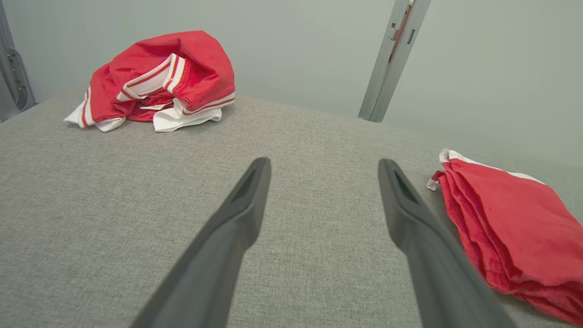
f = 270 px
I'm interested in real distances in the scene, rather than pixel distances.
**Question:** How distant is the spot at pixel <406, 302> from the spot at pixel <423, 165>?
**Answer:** 20 centimetres

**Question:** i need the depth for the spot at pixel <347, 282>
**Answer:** 21 centimetres

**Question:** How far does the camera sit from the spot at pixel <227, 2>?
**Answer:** 64 centimetres

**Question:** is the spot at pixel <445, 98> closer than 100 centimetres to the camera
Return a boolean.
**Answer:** true

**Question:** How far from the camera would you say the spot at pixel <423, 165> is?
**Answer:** 35 centimetres

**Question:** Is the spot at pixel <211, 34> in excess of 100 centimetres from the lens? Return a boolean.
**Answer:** false

